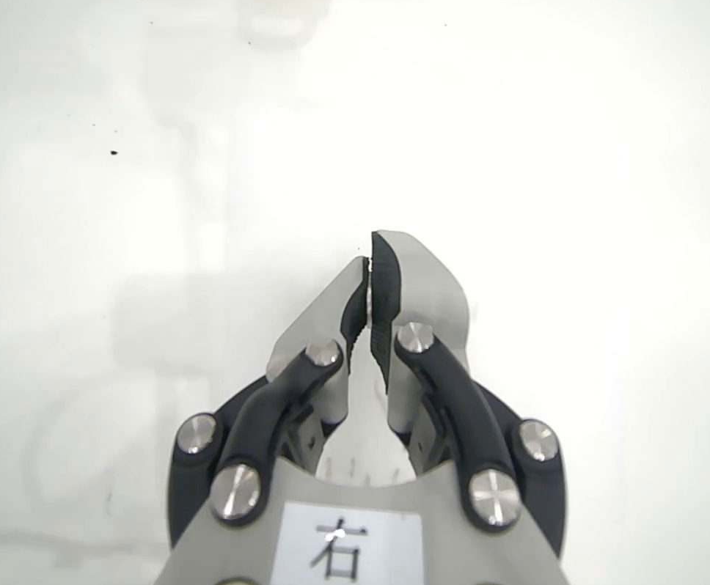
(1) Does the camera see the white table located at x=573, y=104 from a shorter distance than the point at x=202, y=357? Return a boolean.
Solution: false
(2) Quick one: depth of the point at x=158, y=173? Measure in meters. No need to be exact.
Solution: 0.14 m or so.
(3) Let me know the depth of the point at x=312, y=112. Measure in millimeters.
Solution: It's roughly 155 mm from the lens.
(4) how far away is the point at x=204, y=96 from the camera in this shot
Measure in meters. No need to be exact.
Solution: Roughly 0.15 m from the viewpoint.
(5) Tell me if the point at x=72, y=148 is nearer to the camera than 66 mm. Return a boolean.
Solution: false
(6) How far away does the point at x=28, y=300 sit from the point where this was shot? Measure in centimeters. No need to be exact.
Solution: 14 cm from the camera.
